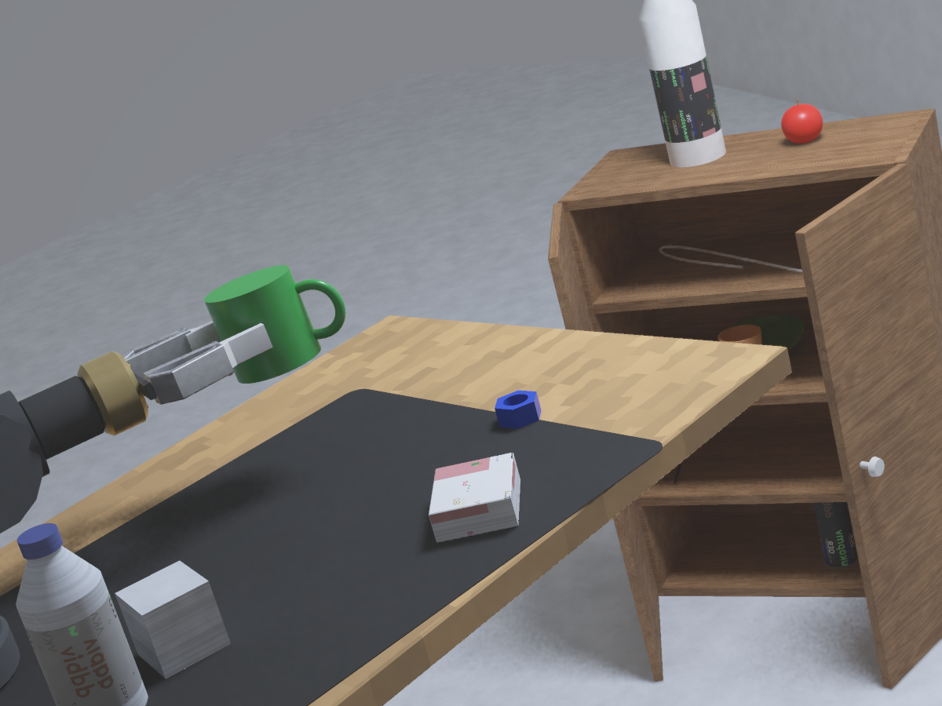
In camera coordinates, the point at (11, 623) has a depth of 1.44 meters.
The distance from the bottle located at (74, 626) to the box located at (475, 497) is 0.35 meters.
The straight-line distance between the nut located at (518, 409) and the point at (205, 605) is 0.39 meters.
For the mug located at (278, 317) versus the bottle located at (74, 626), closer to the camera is the bottle.
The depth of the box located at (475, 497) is 1.37 meters.
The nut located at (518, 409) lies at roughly 1.54 meters from the camera.
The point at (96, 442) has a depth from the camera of 4.17 meters.
